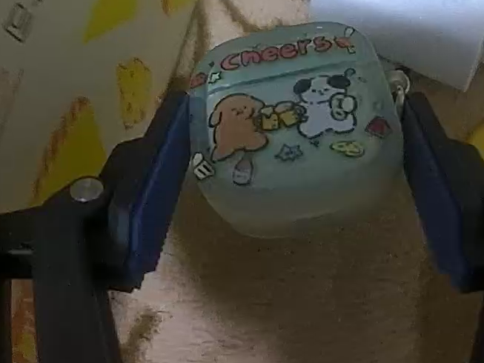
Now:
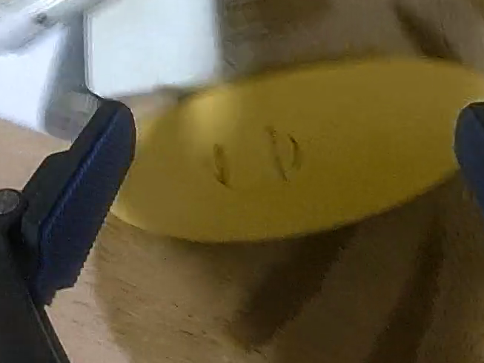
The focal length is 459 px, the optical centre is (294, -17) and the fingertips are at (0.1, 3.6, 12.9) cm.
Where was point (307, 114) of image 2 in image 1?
out of view
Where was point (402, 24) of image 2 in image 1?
out of view
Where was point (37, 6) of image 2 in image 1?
out of view
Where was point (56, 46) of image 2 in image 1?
out of view
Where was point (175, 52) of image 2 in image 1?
out of view
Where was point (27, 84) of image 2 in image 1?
[456, 23]
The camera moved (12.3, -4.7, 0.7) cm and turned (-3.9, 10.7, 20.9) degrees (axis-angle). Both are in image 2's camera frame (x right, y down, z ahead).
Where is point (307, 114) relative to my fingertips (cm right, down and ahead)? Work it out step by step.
In image 1: out of view, so can't triangulate
Depth ≈ 14.5 cm
Right of the camera ≈ 0.4 cm
Down from the camera ≈ 4.3 cm
Offset = (right, down, depth) - fingertips = (0.4, 4.3, 14.5) - (0.1, 3.6, 12.9) = (0.3, 0.7, 1.6) cm
Would the fingertips close on that exact spot? maybe
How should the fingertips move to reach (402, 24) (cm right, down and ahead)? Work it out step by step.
In image 1: out of view, so can't triangulate
Depth ≈ 15.7 cm
Right of the camera = (x - centre x) × depth / focal length = (402 - 294) × 15.7 / 459 = 3.7 cm
Down from the camera = (y - centre y) × depth / focal length = (24 - (-17)) × 15.7 / 459 = 1.4 cm
Offset = (right, down, depth) - fingertips = (3.7, 1.4, 15.7) - (0.1, 3.6, 12.9) = (3.6, -2.2, 2.8) cm
Would the fingertips close on that exact spot? no
